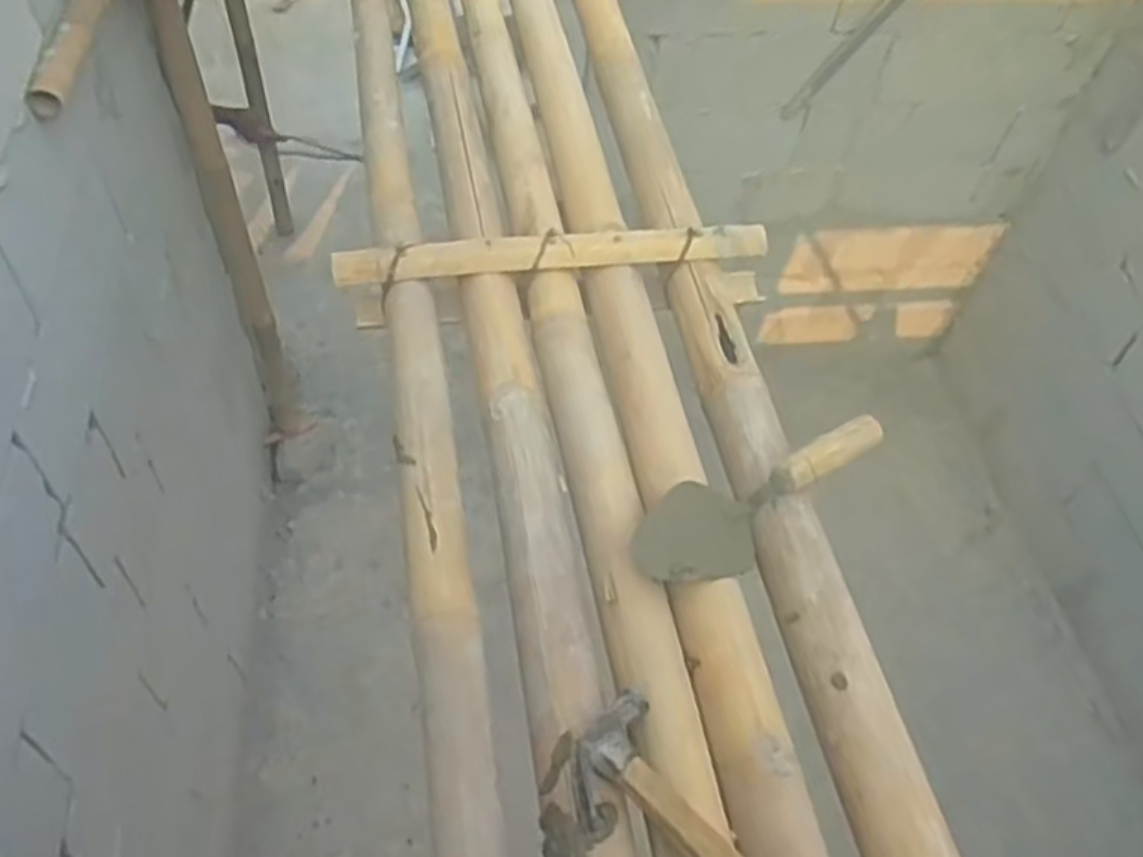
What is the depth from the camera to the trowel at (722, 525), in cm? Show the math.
Edge pixels: (632, 536), (879, 443)
Real size across the line of sight: about 22.5 cm
Apparent size = sqrt((879 - 632)^2 + (536 - 443)^2) = 264 px
Focal length: about 920 px
Depth = focal length * real size / apparent size = 920 * 22.5 / 264 = 78.4 cm
